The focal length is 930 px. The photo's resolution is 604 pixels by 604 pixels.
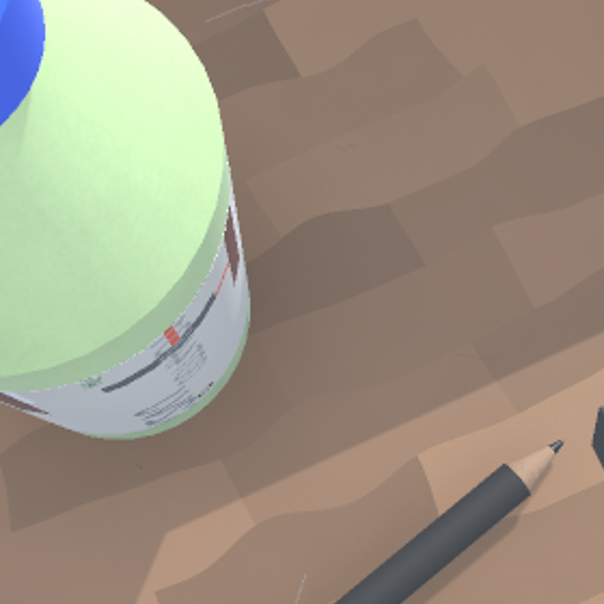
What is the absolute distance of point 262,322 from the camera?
9.52 inches

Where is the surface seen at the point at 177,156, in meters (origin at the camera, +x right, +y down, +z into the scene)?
(-0.017, -0.020, 0.127)

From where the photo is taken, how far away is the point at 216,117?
0.14m

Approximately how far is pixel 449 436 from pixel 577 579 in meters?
0.04

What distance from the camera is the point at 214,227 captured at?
0.455ft

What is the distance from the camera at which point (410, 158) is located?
253mm

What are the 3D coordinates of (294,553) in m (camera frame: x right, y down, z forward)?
(-0.002, 0.060, 0.229)

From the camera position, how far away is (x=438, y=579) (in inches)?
9.01

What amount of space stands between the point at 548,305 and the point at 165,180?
14.6cm

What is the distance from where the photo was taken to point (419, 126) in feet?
0.83

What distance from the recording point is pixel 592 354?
24.2 cm

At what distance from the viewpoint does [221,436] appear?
0.23m

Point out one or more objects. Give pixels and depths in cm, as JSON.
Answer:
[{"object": "pen", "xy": [393, 581], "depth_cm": 22.0}, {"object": "bottle", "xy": [20, 212], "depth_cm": 11.1}]
